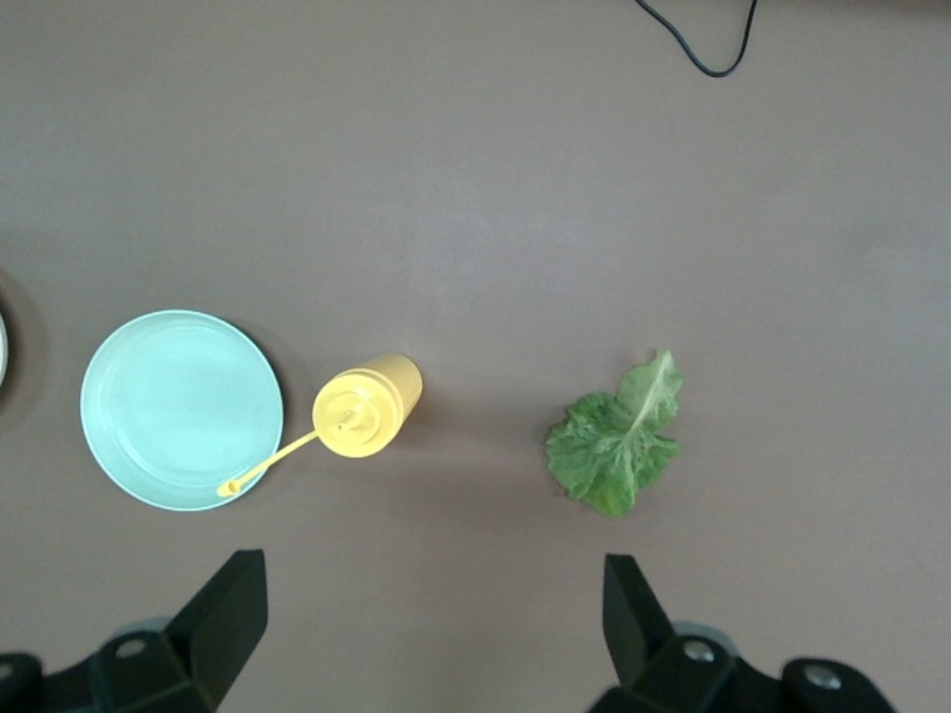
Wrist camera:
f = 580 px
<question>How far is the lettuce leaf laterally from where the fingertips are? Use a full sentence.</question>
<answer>To line the gripper up with the lettuce leaf, it needs to move 14.9 centimetres to the right.</answer>
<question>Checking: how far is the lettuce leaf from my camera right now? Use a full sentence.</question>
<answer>In this image, the depth of the lettuce leaf is roughly 56.1 centimetres.</answer>
